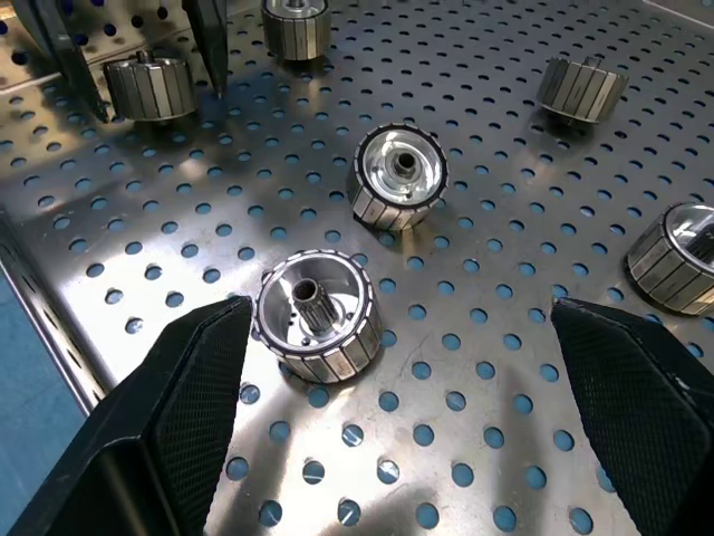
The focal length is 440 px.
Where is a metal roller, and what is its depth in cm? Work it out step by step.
Location: (671, 261)
Edge pixels: (669, 209), (669, 308)
Span in pixels = 308 - 209 = 99 px
Real span: about 3.7 cm
Depth = focal length * real span / span in pixels = 440 * 3.7 / 99 = 16.4 cm
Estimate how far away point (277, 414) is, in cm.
13.1
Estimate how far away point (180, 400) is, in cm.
6.5
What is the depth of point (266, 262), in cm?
16.3
